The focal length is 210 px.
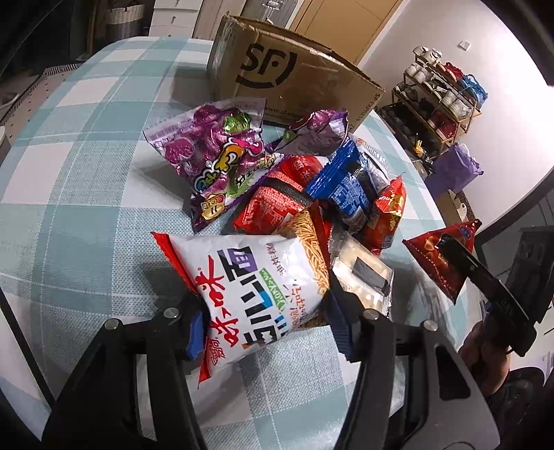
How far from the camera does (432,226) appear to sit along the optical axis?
35.5 cm

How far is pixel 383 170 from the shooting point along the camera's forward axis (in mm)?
246

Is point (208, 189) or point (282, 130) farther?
point (282, 130)

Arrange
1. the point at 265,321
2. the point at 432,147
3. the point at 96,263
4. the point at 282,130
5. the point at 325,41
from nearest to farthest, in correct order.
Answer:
the point at 265,321, the point at 96,263, the point at 282,130, the point at 432,147, the point at 325,41

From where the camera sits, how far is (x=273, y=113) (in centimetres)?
26.5

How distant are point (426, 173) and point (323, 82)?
4.466ft

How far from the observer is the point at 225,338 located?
3.24 inches

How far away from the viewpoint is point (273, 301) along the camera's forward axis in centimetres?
8.9

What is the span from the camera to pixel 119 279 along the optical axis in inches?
4.84

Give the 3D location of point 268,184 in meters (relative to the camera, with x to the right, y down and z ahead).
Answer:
(-0.002, -0.027, 0.170)

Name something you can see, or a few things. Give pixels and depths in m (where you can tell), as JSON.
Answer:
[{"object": "shoe rack", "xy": [440, 100]}, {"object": "blue packet", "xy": [346, 187], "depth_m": 0.189}, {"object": "purple candy bag", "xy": [215, 148], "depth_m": 0.145}, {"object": "open SF cardboard box", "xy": [294, 80], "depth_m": 0.223}, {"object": "white noodle snack bag", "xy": [256, 277], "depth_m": 0.091}, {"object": "checked table", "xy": [69, 207]}]

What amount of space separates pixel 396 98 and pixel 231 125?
2554 mm

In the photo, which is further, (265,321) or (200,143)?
(200,143)

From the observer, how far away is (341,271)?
0.575ft

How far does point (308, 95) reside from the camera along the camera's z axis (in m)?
0.248

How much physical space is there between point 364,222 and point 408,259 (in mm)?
129

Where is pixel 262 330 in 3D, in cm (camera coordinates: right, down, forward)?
(-0.4, 5.0, 8.6)

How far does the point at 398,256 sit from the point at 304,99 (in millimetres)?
249
